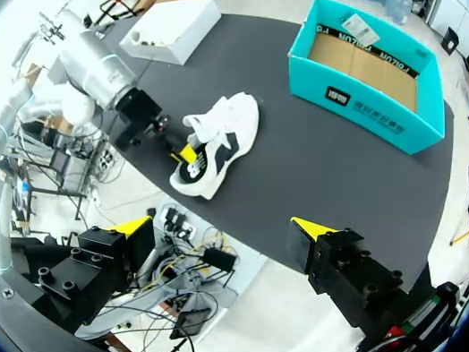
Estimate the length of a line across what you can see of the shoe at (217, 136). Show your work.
Real size ≈ 23.7 cm
Endpoints: (204, 196), (226, 99)
Apparent size = sqrt((226 - 204)^2 + (196 - 99)^2) = 99 px
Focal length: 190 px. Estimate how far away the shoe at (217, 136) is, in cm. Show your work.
Distance = focal length * real size / apparent size = 190 * 23.7 / 99 = 45.5 cm
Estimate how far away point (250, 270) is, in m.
0.989
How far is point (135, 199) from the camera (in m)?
1.479
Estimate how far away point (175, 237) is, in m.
1.133
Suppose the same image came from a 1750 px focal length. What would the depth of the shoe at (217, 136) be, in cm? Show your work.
Distance = focal length * real size / apparent size = 1750 * 23.7 / 99 = 418.9 cm
